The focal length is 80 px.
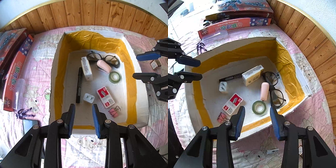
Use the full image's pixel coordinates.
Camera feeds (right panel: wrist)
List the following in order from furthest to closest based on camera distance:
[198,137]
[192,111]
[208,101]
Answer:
[208,101] > [192,111] > [198,137]

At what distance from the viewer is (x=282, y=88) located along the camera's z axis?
0.299 metres

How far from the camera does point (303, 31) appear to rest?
32.7 cm

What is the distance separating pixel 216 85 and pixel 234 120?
0.220 metres

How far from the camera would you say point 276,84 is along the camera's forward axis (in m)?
0.299

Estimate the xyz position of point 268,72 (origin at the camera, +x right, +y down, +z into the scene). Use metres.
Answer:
(0.062, -0.046, 0.297)

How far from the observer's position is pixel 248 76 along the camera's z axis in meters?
0.240

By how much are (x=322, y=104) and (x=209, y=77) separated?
57.7 centimetres

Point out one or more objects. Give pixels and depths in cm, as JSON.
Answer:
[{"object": "marker", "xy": [231, 77], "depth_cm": 28.0}]

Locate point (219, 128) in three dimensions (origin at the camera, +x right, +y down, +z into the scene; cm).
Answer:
(-3.3, 4.4, 6.6)

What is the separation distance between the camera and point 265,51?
0.296 meters

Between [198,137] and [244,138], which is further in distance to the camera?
[244,138]

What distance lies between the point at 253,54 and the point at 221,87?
16.7 cm

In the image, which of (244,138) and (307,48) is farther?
(307,48)

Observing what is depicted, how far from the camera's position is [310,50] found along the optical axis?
1.147ft

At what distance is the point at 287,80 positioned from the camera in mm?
267

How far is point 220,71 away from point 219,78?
1.26 inches

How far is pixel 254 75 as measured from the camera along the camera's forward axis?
0.825 ft
